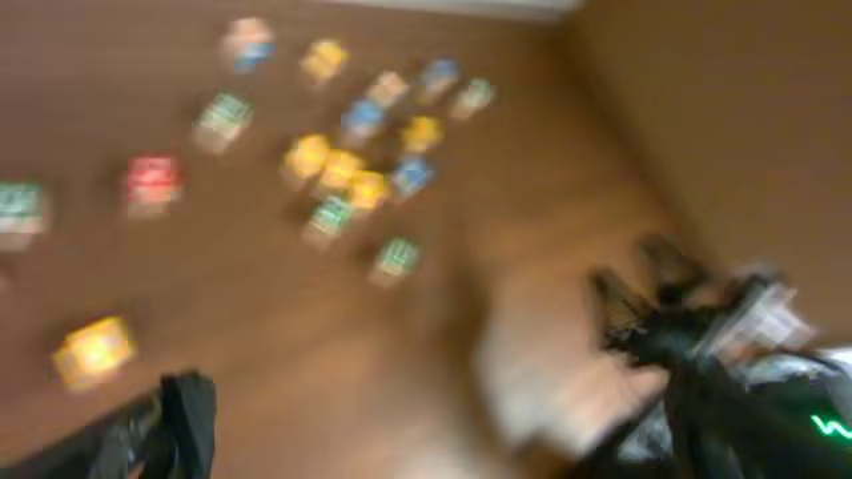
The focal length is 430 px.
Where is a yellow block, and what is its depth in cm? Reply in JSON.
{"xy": [93, 349], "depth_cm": 34.3}
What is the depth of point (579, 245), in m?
0.722
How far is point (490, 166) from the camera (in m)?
0.694
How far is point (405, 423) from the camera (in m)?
0.443
